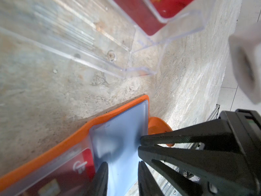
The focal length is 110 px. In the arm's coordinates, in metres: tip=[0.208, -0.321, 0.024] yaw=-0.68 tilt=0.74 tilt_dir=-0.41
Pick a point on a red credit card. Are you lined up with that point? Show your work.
Red credit card: at (82, 162)
Going straight down, the gripper lands at: (112, 158)
Offset right in the image ≈ -0.028 m
Offset up in the image ≈ 0.014 m (measured in the arm's xy plane; from this camera angle, the point appears below the landing spot)
Image right, in the arm's axes = (cos(yaw), sin(yaw)) = (cos(-0.68), sin(-0.68)) = (0.778, -0.629)
Image up, in the arm's axes = (-sin(yaw), cos(yaw)) = (0.629, 0.778)
Move = offset right × image right + offset up × image up = -0.028 × (0.778, -0.629) + 0.014 × (0.629, 0.778) = (-0.013, 0.029) m
New position = tip + move = (0.208, -0.321) + (-0.013, 0.029) = (0.195, -0.292) m
Length of the move = √((-0.013)² + 0.029²) = 0.032 m
Lined up (within 0.02 m)? 0.032 ≥ 0.02, so no
